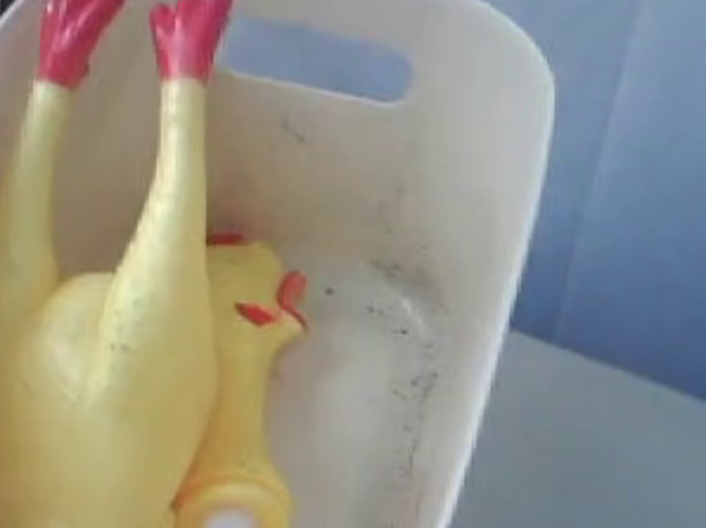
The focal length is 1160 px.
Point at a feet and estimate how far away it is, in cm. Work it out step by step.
Pixel: (86, 1)
Endpoints: (45, 9), (101, 36)
Span in pixels = √((101 − 45)² + (36 − 9)²) = 62 px
Physical span ≈ 2.0 cm
Depth = focal length × physical span / span in pixels = 1160 × 2.0 / 62 = 37.4 cm
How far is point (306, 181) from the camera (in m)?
0.459
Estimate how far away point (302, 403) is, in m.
0.451
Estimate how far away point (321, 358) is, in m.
0.462
